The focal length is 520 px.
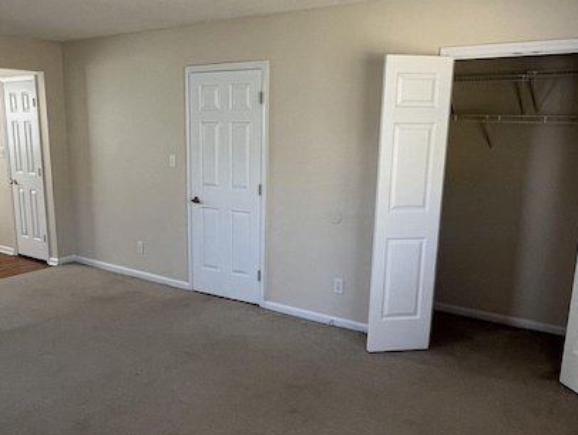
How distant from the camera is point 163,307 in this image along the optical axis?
4.52 meters

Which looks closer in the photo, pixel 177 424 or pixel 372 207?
pixel 177 424

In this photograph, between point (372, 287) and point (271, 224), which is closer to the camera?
point (372, 287)

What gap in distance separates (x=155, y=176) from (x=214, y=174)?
0.76 metres

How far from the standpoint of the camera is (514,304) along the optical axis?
14.3 feet

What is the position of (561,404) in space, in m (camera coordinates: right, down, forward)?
(1.56, 1.08, 3.12)

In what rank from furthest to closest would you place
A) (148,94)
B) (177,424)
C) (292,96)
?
(148,94), (292,96), (177,424)

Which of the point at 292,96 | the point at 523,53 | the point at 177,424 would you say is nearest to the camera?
the point at 177,424

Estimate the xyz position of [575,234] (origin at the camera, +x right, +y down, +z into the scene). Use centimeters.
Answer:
(212, 13, 409)

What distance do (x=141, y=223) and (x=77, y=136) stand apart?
1.30 m

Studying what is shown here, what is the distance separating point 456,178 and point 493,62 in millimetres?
949

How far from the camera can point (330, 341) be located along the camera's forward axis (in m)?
3.92

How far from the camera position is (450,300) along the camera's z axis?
4.66 m

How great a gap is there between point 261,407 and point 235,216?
6.79 feet

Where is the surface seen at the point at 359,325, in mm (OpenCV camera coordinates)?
(550, 862, 4163)

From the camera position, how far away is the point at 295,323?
4.28m

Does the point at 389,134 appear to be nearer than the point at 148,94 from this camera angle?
Yes

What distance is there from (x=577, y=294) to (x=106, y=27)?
4.28 metres

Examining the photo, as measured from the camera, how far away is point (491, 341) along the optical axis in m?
4.02

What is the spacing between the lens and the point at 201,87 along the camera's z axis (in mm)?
4648

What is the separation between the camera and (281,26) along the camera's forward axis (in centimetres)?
418

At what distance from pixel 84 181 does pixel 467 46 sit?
4.11 meters

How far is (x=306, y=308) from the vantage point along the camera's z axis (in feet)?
14.4
